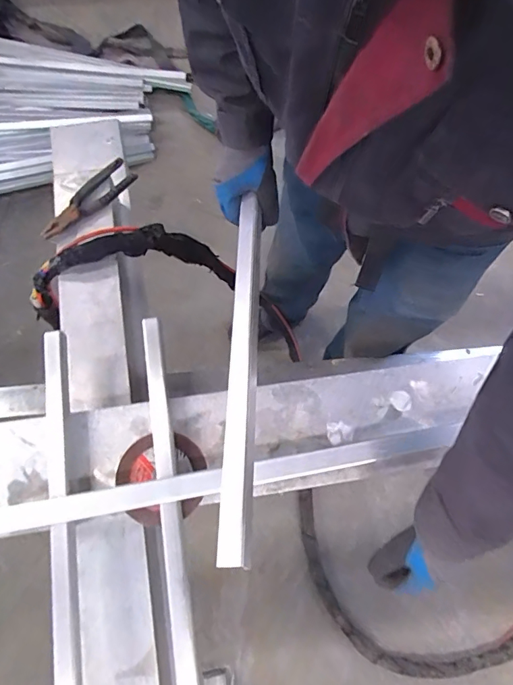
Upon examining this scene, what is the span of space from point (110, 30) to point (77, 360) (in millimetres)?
1652

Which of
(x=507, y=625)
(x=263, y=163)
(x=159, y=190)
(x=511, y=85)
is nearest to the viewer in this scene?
(x=511, y=85)

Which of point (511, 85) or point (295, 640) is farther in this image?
point (295, 640)

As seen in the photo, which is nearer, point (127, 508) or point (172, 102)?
point (127, 508)

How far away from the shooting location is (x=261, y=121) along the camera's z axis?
1.924 feet

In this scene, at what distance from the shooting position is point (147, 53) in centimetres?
173.9

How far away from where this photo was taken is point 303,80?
1.016ft

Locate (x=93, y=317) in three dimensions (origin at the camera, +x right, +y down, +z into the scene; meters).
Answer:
(-0.267, -0.040, 0.749)

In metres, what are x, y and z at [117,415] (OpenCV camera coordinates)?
(-0.198, 0.103, 0.652)

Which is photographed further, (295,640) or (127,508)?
(295,640)

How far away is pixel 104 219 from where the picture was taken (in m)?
0.818

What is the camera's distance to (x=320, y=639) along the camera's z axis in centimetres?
116.6

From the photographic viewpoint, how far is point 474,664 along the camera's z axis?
1112 mm

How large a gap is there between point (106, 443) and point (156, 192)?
1163 mm

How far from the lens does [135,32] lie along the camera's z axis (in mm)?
1769

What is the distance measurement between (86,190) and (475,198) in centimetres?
70.9

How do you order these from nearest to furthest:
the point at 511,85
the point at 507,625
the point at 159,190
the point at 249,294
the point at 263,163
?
the point at 511,85 < the point at 249,294 < the point at 263,163 < the point at 507,625 < the point at 159,190

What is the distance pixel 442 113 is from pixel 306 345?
1119 millimetres

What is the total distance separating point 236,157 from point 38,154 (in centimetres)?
206.3

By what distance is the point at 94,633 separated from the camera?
1.960 ft

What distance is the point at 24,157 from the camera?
7.070 feet

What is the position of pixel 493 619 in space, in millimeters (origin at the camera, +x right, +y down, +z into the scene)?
(603, 706, 1165)

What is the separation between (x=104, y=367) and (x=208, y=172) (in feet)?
3.590
